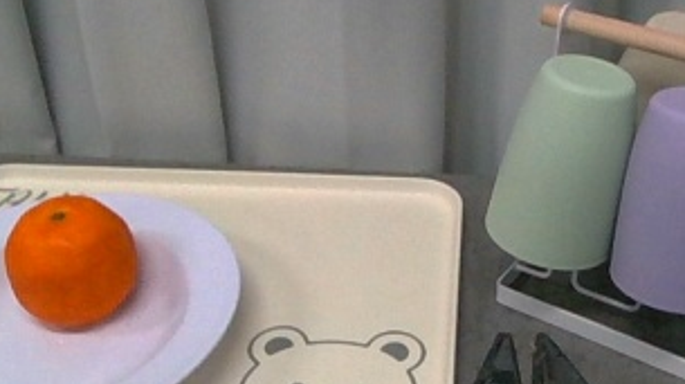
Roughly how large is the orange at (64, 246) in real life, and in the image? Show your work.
True size ≈ 7.8 cm
Opposite edges: (43, 203), (102, 322)
Size in pixels = √((102 - 43)² + (322 - 203)²) = 133 px
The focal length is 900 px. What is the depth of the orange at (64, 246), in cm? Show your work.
Depth = focal length · true size / size in pixels = 900 · 7.8 / 133 = 52.8 cm
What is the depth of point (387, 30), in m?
0.658
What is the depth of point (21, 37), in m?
0.682
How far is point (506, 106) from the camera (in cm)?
69.7
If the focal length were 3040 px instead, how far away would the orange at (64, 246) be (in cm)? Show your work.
Depth = focal length · true size / size in pixels = 3040 · 7.8 / 133 = 178.3 cm
